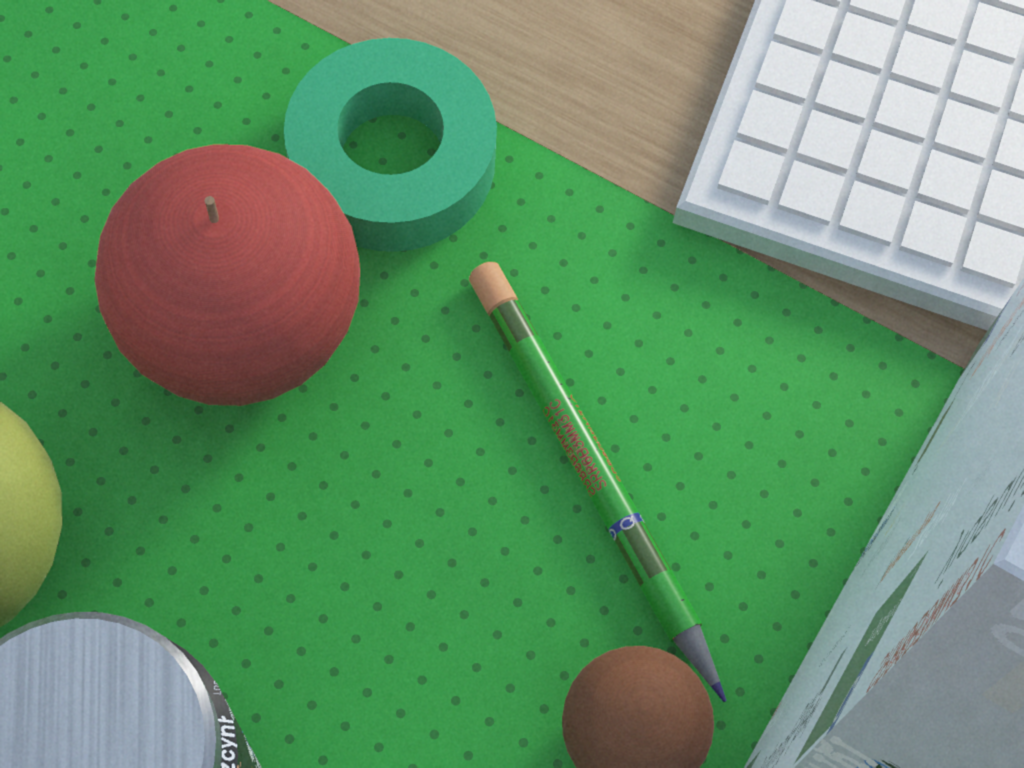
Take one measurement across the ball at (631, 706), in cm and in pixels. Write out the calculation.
Physical size ~ 3.8 cm
Edge pixels: (564, 706), (711, 706)
Apparent size = 711 - 564 = 147 px
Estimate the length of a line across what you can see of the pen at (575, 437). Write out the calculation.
Physical size ~ 14.6 cm
Edge pixels: (478, 266), (725, 701)
Apparent size = sqrt((725 - 478)**2 + (701 - 266)**2) = 500 px
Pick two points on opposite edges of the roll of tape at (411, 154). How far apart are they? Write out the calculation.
Physical size ~ 6.6 cm
Edge pixels: (332, 54), (465, 222)
Apparent size = sqrt((465 - 332)**2 + (222 - 54)**2) = 214 px
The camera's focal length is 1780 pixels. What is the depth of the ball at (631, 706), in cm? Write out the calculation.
Distance = focal length * physical size / apparent size = 1780 * 3.8 / 147 = 46.0 cm
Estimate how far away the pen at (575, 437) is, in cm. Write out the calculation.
Distance = focal length * physical size / apparent size = 1780 * 14.6 / 500 = 52.0 cm
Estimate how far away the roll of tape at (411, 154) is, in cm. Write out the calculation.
Distance = focal length * physical size / apparent size = 1780 * 6.6 / 214 = 54.9 cm
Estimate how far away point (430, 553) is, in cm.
50.5
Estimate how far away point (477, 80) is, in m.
0.542
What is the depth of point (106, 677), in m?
0.364
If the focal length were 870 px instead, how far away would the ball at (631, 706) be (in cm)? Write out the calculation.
Distance = focal length * physical size / apparent size = 870 * 3.8 / 147 = 22.5 cm
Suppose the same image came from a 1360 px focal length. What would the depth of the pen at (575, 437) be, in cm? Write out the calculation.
Distance = focal length * physical size / apparent size = 1360 * 14.6 / 500 = 39.7 cm
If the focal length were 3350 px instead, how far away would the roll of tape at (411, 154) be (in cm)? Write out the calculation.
Distance = focal length * physical size / apparent size = 3350 * 6.6 / 214 = 103.3 cm
